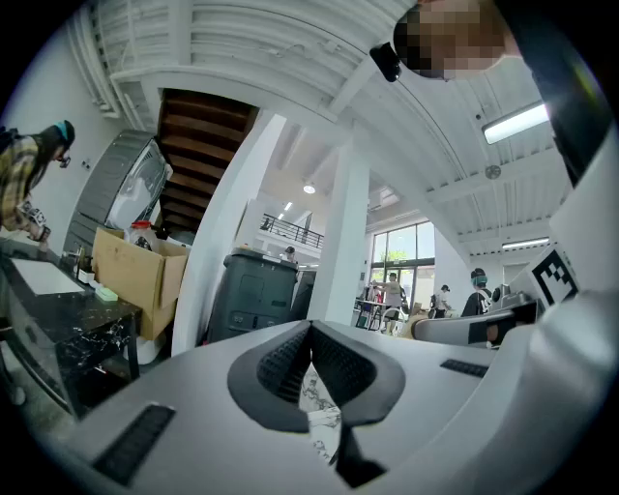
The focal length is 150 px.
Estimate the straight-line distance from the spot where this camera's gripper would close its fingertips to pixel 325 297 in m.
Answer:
0.813

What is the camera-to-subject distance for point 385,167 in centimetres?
156.1

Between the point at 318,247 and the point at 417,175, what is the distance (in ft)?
15.998

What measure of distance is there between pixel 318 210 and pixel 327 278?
17.288ft

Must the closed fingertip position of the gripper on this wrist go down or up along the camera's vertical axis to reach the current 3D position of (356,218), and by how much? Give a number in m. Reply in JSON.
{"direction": "up", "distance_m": 0.268}

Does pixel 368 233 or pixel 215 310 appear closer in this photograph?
pixel 215 310

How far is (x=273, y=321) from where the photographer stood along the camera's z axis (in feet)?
3.213

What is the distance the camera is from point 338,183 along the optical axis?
120.3 centimetres

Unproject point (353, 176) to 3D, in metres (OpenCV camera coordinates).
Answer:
(0.351, -0.580, 1.072)

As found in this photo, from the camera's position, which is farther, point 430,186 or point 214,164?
point 430,186

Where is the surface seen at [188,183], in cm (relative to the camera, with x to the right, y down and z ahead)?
(-176.3, -95.8, 166.1)

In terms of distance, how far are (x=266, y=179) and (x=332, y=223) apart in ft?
16.419

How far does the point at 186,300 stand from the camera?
0.690 meters

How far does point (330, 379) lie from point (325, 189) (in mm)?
6065

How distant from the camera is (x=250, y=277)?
0.952 m

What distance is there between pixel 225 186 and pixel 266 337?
1.076 metres

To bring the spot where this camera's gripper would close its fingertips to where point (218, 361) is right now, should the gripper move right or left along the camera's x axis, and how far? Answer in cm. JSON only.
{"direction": "left", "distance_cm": 5.0}

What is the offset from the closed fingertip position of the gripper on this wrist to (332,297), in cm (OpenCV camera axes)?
(12.8, 23.7, 73.4)

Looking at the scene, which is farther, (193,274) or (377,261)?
(377,261)

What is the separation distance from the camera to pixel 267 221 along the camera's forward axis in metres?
6.311

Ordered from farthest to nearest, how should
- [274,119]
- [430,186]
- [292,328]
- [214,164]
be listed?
[430,186] → [214,164] → [274,119] → [292,328]

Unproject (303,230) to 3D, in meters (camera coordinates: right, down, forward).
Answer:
(-0.277, -0.811, 6.419)

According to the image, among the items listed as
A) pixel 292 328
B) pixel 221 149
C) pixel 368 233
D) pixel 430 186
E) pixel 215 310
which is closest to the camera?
pixel 292 328

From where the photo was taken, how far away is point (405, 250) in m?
5.774

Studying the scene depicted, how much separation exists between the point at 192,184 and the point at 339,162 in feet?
6.662

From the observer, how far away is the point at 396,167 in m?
1.585

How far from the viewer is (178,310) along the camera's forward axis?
0.659 metres
